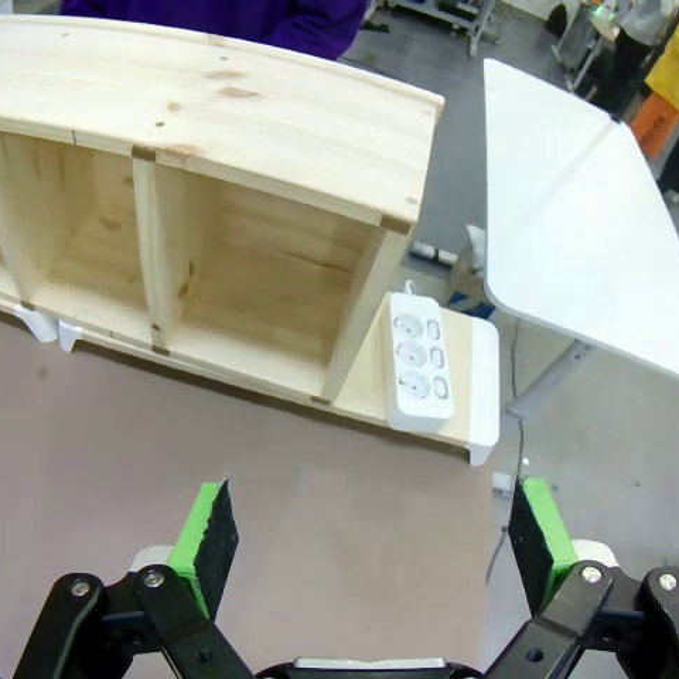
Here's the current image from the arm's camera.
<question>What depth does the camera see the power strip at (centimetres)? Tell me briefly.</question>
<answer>Roughly 60.0 cm from the viewpoint.</answer>
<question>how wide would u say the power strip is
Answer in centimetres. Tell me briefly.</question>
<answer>My estimate is 7.5 cm.</answer>
